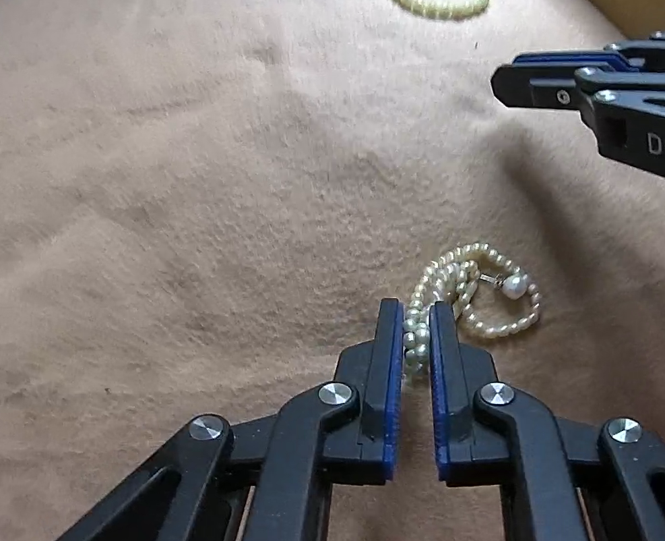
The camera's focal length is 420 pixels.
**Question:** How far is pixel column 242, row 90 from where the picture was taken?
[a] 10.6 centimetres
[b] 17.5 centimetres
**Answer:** [b]

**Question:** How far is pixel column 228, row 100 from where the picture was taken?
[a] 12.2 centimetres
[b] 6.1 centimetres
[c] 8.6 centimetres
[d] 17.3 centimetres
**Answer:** [d]

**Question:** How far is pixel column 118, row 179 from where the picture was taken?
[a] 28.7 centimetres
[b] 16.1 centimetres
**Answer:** [b]

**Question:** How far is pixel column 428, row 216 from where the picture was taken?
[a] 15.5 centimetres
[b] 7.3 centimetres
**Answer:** [a]

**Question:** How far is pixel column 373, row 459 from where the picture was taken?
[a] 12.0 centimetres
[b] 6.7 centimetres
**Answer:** [b]

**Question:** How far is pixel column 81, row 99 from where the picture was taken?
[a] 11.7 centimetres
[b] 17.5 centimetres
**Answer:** [b]

